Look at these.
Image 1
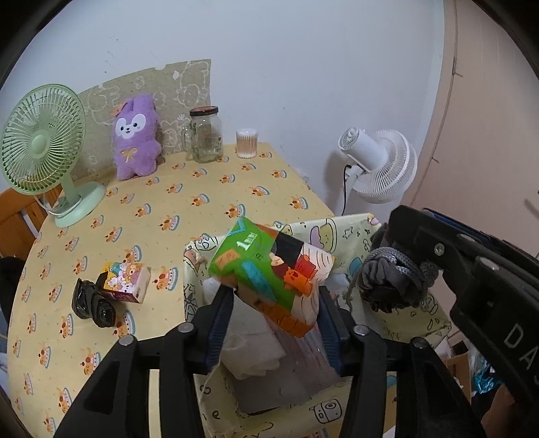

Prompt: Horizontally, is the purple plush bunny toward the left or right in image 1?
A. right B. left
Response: B

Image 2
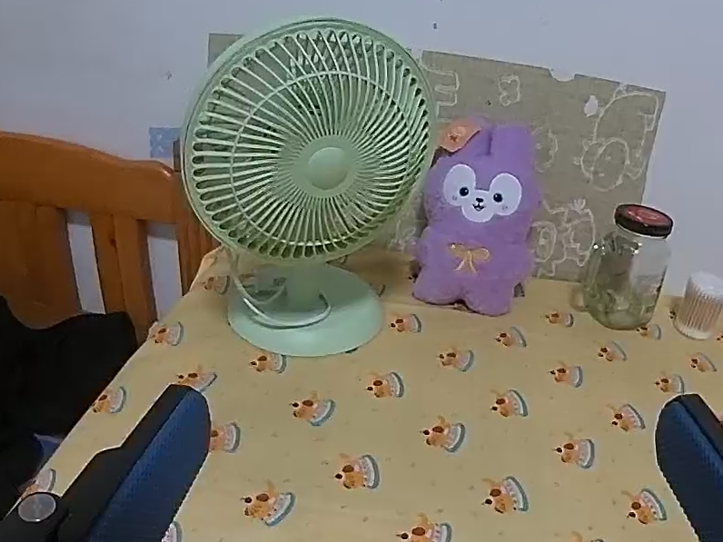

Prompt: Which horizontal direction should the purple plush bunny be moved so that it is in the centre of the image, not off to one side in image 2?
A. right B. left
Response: B

